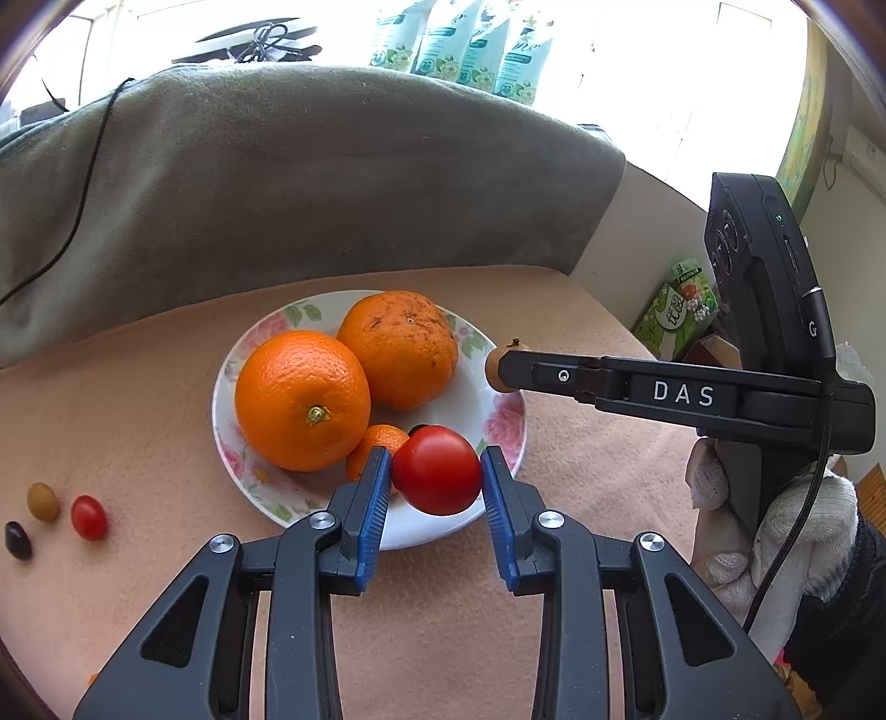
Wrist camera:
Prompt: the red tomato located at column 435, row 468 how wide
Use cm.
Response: 3.1 cm

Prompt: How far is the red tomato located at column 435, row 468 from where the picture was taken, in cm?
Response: 10.7 cm

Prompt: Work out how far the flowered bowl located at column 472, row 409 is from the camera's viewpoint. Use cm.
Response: 20.9 cm

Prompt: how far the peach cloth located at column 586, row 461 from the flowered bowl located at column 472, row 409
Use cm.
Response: 9.1 cm

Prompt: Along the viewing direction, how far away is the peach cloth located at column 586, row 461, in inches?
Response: 8.4 in

